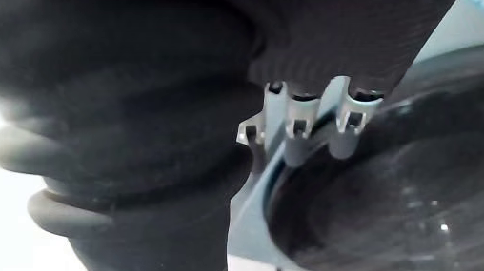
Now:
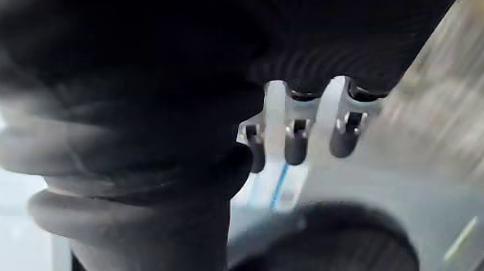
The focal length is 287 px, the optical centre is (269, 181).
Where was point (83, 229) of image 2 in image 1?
on the gripper
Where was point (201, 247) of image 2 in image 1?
on the gripper
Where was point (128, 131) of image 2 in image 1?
on the gripper
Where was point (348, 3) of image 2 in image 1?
on the gripper
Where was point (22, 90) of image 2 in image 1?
on the gripper
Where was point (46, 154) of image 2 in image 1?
on the gripper
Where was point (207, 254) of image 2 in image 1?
on the gripper
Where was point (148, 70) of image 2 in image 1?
on the gripper
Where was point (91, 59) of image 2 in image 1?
on the gripper
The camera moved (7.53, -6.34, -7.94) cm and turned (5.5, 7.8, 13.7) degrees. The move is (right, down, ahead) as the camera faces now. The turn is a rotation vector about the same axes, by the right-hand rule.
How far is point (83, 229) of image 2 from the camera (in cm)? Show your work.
Match in image 1: it moves with the camera, so can't triangulate
Depth by eye ~ 6.0 cm
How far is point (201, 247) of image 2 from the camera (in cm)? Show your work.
Match in image 1: it moves with the camera, so can't triangulate
Depth by eye ~ 7.3 cm
